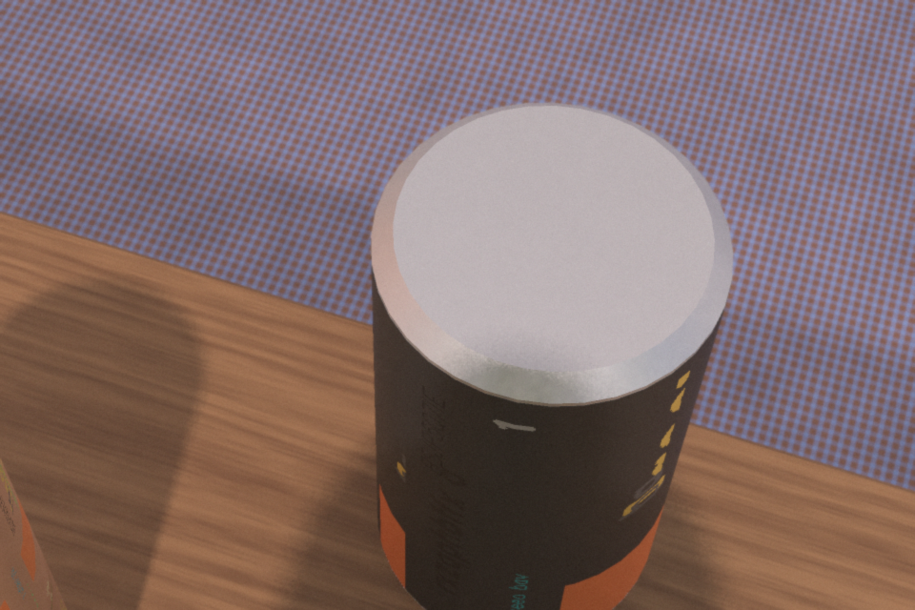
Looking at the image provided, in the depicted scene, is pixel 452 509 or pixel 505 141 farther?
pixel 452 509

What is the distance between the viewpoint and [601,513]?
0.333 m

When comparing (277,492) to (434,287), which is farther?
(277,492)

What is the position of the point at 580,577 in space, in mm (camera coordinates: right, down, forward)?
(26, 58, 359)

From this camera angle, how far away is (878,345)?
1.444 meters

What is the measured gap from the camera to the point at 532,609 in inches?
14.53

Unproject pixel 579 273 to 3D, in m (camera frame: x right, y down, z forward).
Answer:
(0.022, -0.006, 0.299)

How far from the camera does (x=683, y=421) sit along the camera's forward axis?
32.6 cm

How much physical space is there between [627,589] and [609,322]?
0.376ft

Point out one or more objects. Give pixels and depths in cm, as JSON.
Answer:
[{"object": "can", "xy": [538, 353], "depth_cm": 29.0}]

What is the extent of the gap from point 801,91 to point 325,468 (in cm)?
125.4

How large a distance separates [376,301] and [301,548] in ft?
0.375

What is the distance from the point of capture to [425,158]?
31.2 cm

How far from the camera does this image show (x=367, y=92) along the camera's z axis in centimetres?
157.4

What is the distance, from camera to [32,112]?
155.0cm

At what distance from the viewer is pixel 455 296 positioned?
0.296 metres

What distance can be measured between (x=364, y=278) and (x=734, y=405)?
1.095ft

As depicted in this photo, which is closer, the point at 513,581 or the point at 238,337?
the point at 513,581
